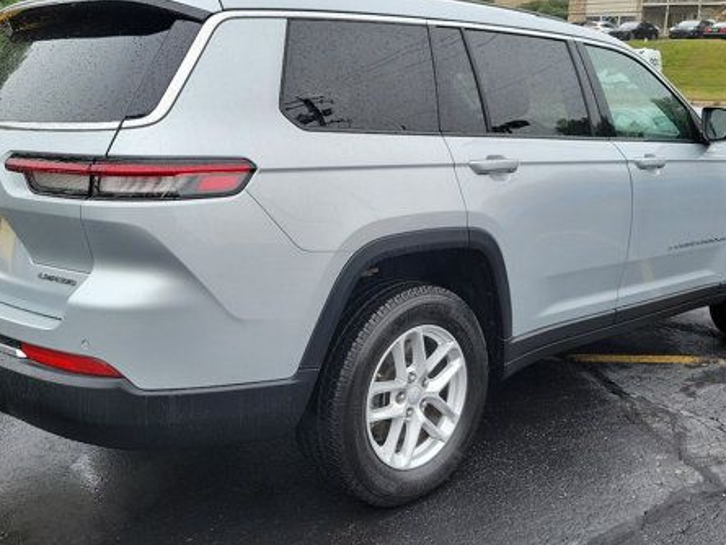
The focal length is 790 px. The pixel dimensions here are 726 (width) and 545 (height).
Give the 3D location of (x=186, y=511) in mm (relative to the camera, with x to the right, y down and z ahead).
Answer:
(-647, 876, 2942)

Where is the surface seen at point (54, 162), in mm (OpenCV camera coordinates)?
(-915, -328, 2325)

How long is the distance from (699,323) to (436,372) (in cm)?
304

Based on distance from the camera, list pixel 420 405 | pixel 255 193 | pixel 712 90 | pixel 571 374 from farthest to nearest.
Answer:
1. pixel 712 90
2. pixel 571 374
3. pixel 420 405
4. pixel 255 193

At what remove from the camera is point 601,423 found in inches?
145

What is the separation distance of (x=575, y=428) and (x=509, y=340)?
695 mm

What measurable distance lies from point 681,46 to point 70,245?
151 feet

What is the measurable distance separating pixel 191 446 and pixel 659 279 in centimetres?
259

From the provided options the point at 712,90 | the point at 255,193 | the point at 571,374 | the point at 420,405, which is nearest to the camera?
the point at 255,193

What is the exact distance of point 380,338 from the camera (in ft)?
8.82

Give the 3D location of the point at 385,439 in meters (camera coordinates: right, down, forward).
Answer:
(0.08, 0.61, 2.91)

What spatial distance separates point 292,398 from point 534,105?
168 centimetres

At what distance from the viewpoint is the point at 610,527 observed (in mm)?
2842

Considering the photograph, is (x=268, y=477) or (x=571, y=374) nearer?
(x=268, y=477)

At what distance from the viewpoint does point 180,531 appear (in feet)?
9.25

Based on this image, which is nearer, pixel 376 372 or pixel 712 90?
pixel 376 372

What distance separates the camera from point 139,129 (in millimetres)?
2245

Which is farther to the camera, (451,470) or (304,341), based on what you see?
(451,470)

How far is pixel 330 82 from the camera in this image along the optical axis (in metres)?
2.63

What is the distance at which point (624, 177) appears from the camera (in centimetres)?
360

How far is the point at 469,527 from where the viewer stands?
284 cm

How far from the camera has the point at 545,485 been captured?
10.3ft

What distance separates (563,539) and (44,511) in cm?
187
